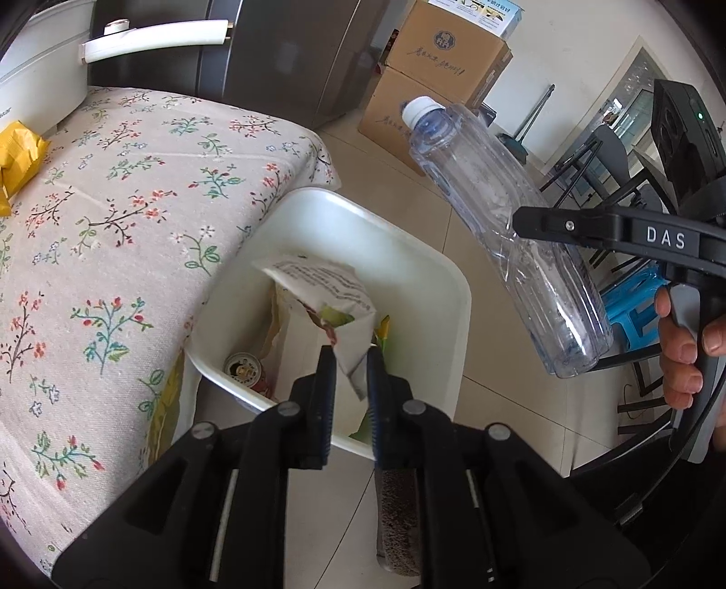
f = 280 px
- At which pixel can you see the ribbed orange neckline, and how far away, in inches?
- ribbed orange neckline not found
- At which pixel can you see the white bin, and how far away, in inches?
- <426, 271>, 12 in
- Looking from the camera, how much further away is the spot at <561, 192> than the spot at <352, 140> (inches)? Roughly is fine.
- 32 in
